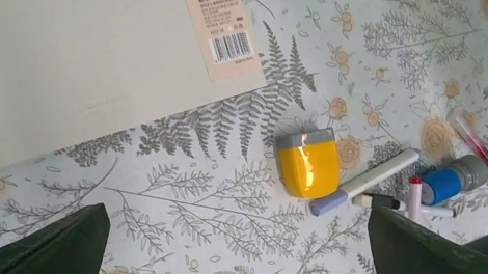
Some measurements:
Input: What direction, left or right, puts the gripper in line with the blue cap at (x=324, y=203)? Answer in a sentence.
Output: To line up with the blue cap at (x=324, y=203), the gripper must shift right.
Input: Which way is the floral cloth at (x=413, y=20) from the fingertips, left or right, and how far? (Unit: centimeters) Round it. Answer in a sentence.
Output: The left-right offset of the floral cloth at (x=413, y=20) with respect to the end effector is 16 cm right.
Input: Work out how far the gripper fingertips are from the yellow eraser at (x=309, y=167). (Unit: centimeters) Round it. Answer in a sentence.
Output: From the fingertips, the distance to the yellow eraser at (x=309, y=167) comes to 20 cm.
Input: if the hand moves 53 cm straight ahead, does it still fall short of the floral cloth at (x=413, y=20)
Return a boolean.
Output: false
